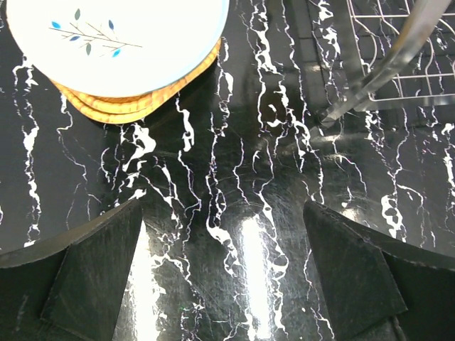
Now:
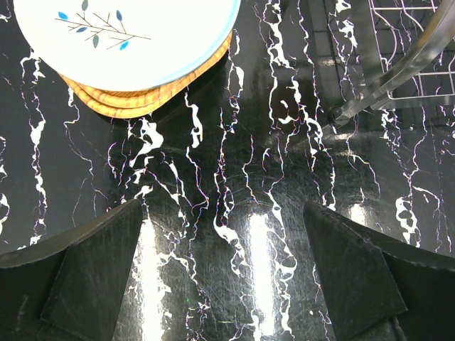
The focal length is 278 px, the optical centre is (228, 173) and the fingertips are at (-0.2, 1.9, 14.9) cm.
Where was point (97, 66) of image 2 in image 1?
[90, 73]
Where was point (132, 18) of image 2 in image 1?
[124, 27]
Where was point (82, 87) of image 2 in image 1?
[75, 93]
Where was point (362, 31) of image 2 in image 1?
[344, 38]
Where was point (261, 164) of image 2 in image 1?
[252, 166]
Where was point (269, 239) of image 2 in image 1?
[261, 239]
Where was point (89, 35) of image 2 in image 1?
[82, 44]
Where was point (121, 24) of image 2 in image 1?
[114, 33]
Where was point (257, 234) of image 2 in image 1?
[249, 234]
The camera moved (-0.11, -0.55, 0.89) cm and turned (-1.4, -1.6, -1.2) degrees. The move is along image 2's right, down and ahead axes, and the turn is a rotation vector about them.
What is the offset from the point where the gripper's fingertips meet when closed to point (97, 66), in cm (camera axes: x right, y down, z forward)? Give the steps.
Same point in image 1: (90, 73)
Lens distortion: small
Corrected for the turn = (90, 73) rotated by (1.4, 1.6, 1.2) degrees = (101, 64)
Disparity in x = 101 − 97 = 4 px, too small to triangulate
Depth ≈ 24.4 cm
Right of the camera = (x − centre x) × depth / focal length = (97 − 228) × 24.4 / 278 = -11.5 cm
Down from the camera = (y − centre y) × depth / focal length = (66 − 173) × 24.4 / 278 = -9.4 cm
Offset = (right, down, depth) − fingertips = (-11.5, -9.4, 24.4) − (-0.2, 1.9, 14.9) = (-11.3, -11.3, 9.5) cm
Is that point where the fingertips would close? no
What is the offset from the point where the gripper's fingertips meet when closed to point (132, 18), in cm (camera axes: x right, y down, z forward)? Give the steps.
Same point in image 1: (124, 27)
Lens distortion: small
Corrected for the turn = (124, 27) rotated by (1.4, 1.6, 1.2) degrees = (135, 18)
Disparity in x = 135 − 132 = 3 px, too small to triangulate
Depth ≈ 25.4 cm
Right of the camera ≈ -8.9 cm
Down from the camera ≈ -14.3 cm
Offset = (right, down, depth) − fingertips = (-8.9, -14.3, 25.4) − (-0.2, 1.9, 14.9) = (-8.7, -16.2, 10.5) cm
Is that point where the fingertips would close? no
